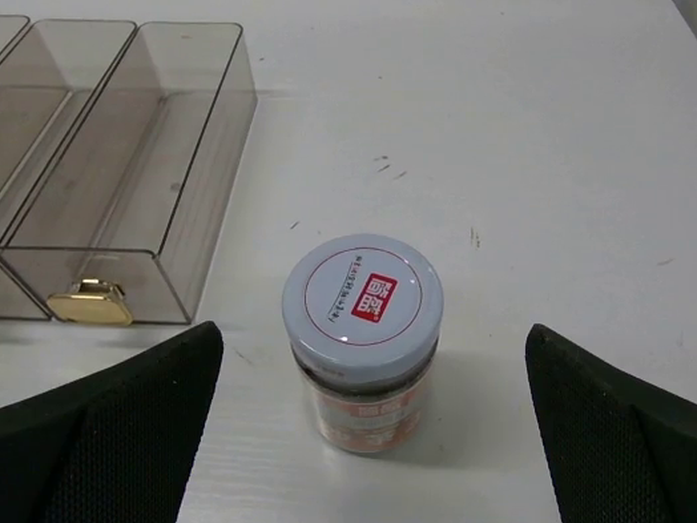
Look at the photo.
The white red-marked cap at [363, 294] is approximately 5.8 cm in width.
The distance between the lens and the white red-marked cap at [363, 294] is 19.5 cm.
